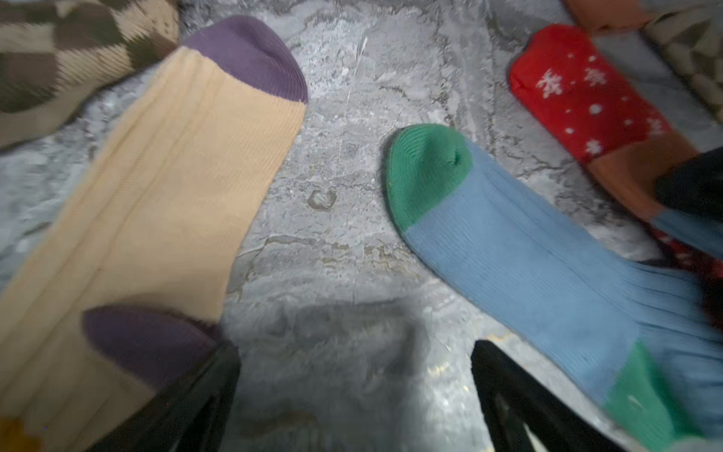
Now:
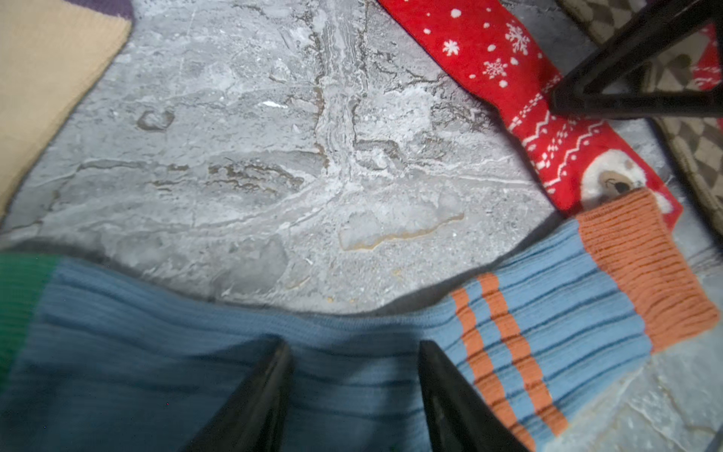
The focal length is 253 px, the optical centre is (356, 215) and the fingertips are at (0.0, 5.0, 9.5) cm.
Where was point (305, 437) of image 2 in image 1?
out of view
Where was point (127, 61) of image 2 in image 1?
[298, 142]
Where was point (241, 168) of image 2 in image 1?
[390, 250]
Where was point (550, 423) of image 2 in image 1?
out of view
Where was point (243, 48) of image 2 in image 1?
[389, 130]
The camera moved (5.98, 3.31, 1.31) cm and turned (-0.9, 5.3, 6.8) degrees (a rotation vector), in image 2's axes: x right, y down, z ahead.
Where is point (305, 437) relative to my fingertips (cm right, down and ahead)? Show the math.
Same point in image 1: out of view, so can't triangulate
Depth ≈ 9.1 cm
Right of the camera ≈ -1.9 cm
Down from the camera ≈ 7.5 cm
Offset = (right, down, depth) - fingertips = (-1.9, 7.5, 9.1) - (0.0, 5.0, 9.5) = (-1.9, 2.5, -0.4) cm
Between the fingers? no
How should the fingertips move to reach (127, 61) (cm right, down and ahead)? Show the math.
Same point in image 1: (298, 142)
Lens distortion: small
Corrected for the turn = (298, 142) rotated by (0.9, -5.3, -6.8) degrees = (264, 145)
Disparity in x = 264 - 127 = 137 px
Pixels from centre = 264 - 356 = -92 px
Depth = (focal length · move right - pixels from centre · move ahead) / disparity = (253 · 5.98 - (-92) · 1.31) / 137 = (1512.94 - (-120.52)) / 137 = 1633.46 / 137 = 11.9 cm
Right of the camera ≈ -10.9 cm
Down from the camera ≈ -6.8 cm
Offset = (right, down, depth) - fingertips = (-10.9, -6.8, 11.9) - (0.0, 5.0, 9.5) = (-10.9, -11.8, 2.4) cm
Between the fingers? no
